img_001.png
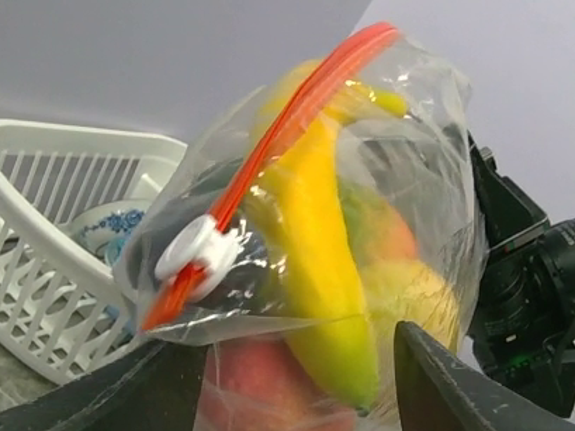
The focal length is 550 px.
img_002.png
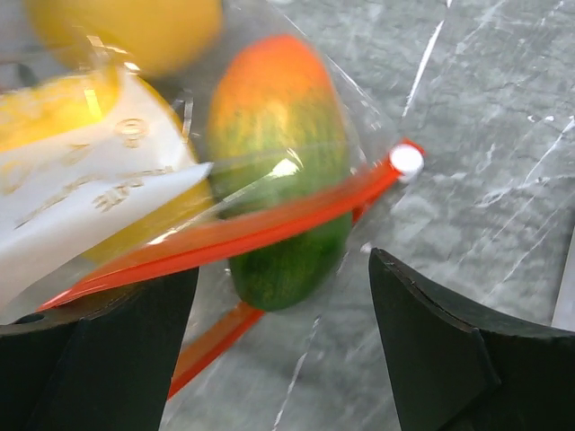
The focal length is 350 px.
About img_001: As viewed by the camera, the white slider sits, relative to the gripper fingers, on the left.
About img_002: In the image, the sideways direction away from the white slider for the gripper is left.
